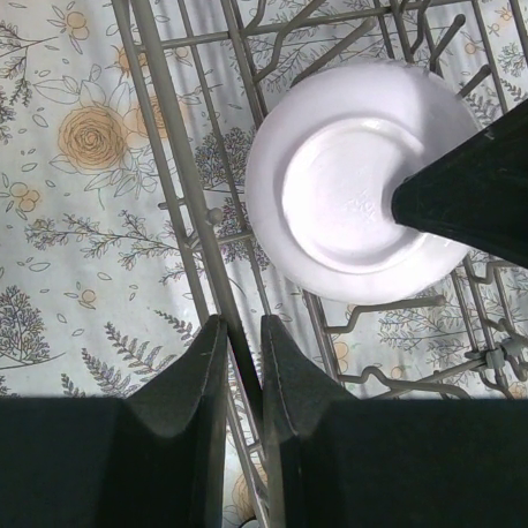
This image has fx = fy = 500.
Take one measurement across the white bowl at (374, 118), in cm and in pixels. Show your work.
Physical size ≈ 9.4 cm
Opposite edges: (349, 302), (369, 64)
Size in pixels = √((369 − 349)² + (302 − 64)²) = 239 px
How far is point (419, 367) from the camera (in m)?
0.326
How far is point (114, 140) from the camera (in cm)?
29.4
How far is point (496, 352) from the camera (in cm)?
33.5
